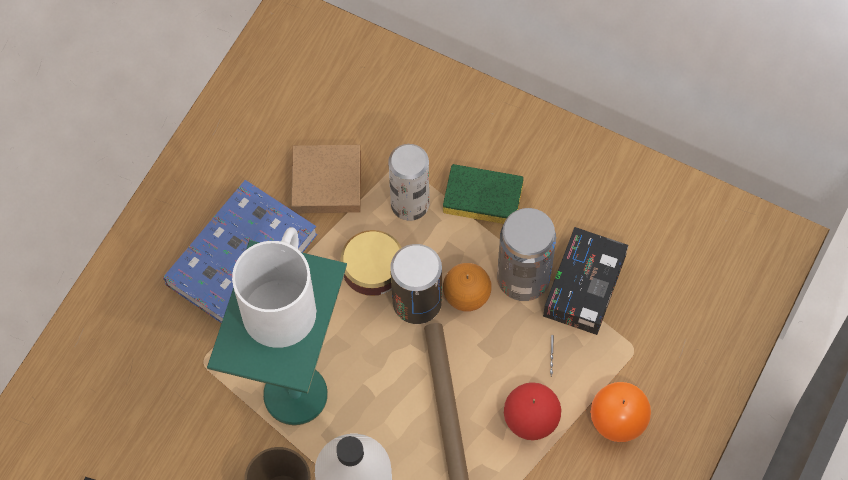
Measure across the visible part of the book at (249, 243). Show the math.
Physical size ~ 18.2 cm
Edge pixels: (197, 306), (282, 205)
Apparent size = sqrt((282 - 197)**2 + (306 - 205)**2) = 132 px
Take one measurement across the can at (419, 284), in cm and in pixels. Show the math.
Physical size ~ 6.4 cm
Edge pixels: (391, 284), (441, 284)
Apparent size = 441 - 391 = 50 px
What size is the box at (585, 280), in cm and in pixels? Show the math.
Physical size ~ 12.9 cm
Edge pixels: (569, 325), (601, 236)
Apparent size = sqrt((601 - 569)**2 + (325 - 236)**2) = 95 px
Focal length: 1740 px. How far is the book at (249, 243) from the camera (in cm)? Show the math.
Distance from the camera = focal length * physical size / apparent size = 1740 * 18.2 / 132 = 239.9 cm
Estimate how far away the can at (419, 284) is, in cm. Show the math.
Distance from the camera = focal length * physical size / apparent size = 1740 * 6.4 / 50 = 222.7 cm
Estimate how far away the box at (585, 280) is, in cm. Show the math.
Distance from the camera = focal length * physical size / apparent size = 1740 * 12.9 / 95 = 236.3 cm
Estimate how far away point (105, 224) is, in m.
3.119
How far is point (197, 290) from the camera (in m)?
2.317
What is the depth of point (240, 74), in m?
2.489
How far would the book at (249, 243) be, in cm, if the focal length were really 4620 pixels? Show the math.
Distance from the camera = focal length * physical size / apparent size = 4620 * 18.2 / 132 = 637.0 cm
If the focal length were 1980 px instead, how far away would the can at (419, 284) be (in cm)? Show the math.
Distance from the camera = focal length * physical size / apparent size = 1980 * 6.4 / 50 = 253.4 cm
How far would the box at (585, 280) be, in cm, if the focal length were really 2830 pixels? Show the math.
Distance from the camera = focal length * physical size / apparent size = 2830 * 12.9 / 95 = 384.3 cm
